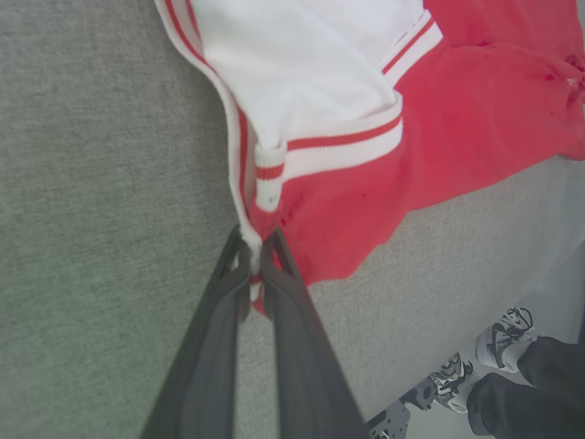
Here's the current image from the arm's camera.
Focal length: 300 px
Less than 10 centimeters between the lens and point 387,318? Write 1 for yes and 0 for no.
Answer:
0
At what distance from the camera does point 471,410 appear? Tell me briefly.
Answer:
Estimated at 77.8 centimeters.
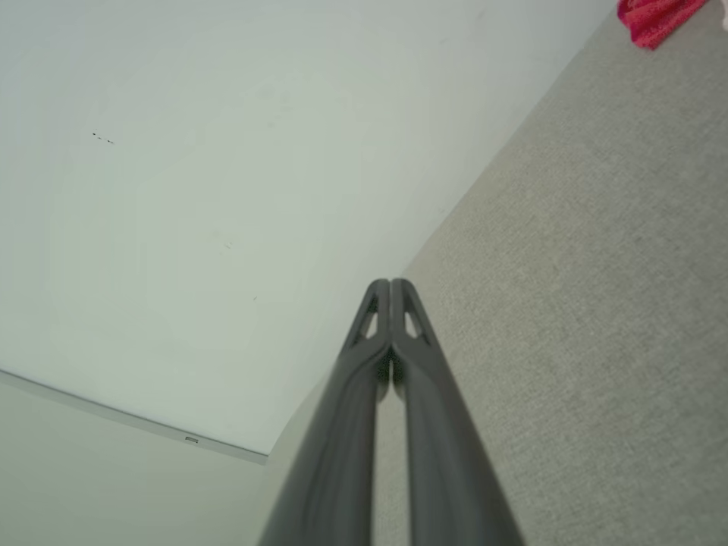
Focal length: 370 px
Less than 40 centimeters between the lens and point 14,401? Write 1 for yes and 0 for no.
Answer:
0
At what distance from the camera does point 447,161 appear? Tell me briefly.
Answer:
Estimated at 62.3 centimeters.
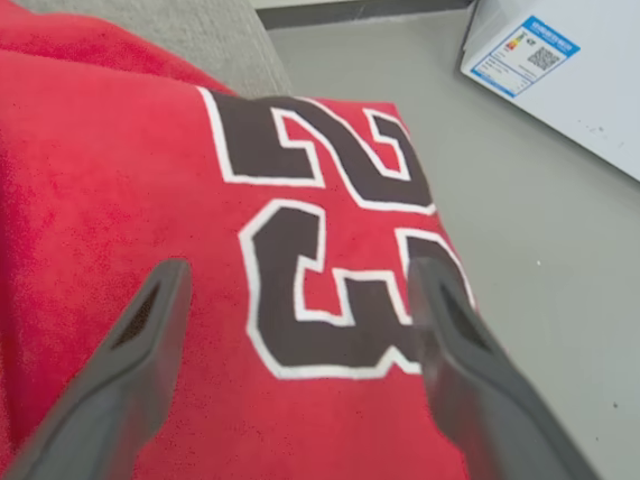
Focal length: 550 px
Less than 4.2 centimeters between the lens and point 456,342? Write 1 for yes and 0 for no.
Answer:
0
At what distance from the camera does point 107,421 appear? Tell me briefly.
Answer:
Estimated at 7.4 centimeters.
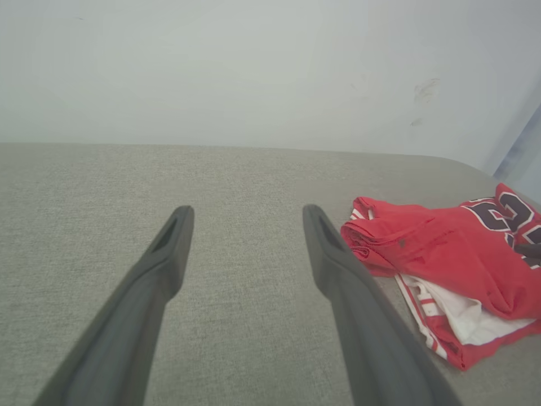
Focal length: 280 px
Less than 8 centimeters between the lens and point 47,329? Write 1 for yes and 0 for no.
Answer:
0
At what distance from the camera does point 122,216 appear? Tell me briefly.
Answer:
Estimated at 27.0 centimeters.
